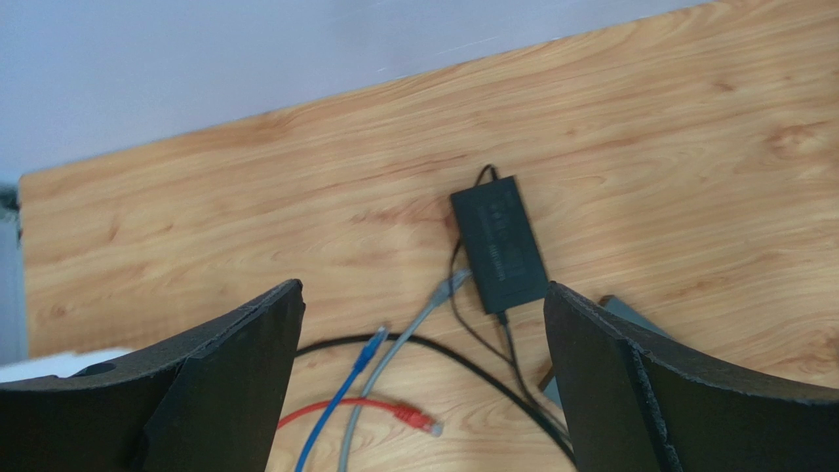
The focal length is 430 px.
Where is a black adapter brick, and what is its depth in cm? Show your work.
Location: (490, 215)
Endpoints: (481, 185), (519, 304)
Span in the image = √((519 − 481)² + (304 − 185)²) = 125 px
Actual span ≈ 10.4 cm
Distance = focal length × actual span ÷ span in the image = 430 × 10.4 ÷ 125 = 35.8 cm
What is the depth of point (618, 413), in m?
0.092
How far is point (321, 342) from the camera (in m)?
0.385
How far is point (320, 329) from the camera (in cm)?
38.8
